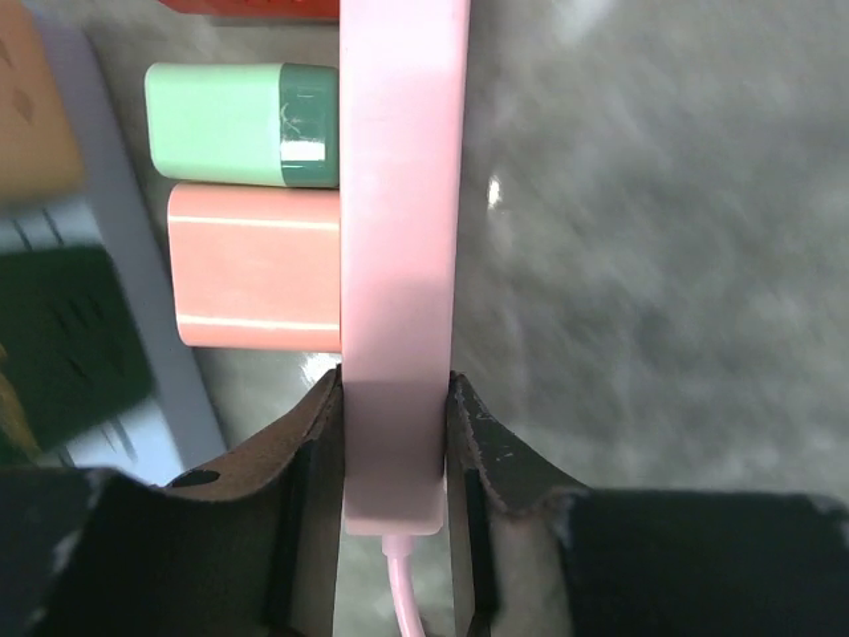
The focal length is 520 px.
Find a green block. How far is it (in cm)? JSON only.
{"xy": [74, 368], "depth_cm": 13.6}
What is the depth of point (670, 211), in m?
0.149
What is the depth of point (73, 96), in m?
0.164
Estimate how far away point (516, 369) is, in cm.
16.9
